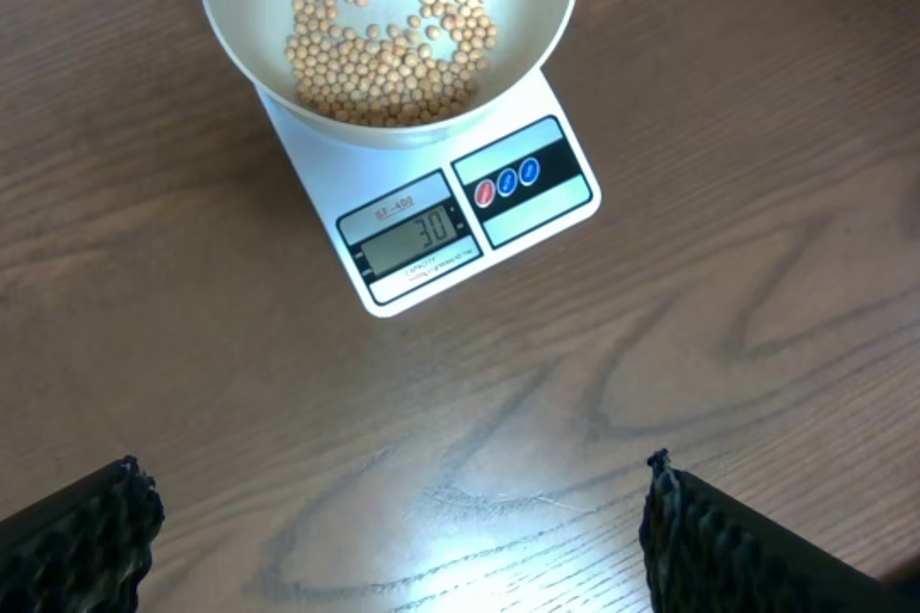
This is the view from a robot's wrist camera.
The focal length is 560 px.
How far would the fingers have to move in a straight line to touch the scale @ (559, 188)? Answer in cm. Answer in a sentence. From the end effector fingertips to the scale @ (559, 188) it is 26.0 centimeters.
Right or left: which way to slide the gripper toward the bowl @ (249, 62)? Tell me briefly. Measured against the claw, the bowl @ (249, 62) lies left.
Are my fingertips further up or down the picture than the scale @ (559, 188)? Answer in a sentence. The fingertips are further down in the picture.
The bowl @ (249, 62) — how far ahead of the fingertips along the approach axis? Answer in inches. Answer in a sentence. The forward offset of the bowl @ (249, 62) from the gripper's fingertips along the approach axis is 7.8 inches.
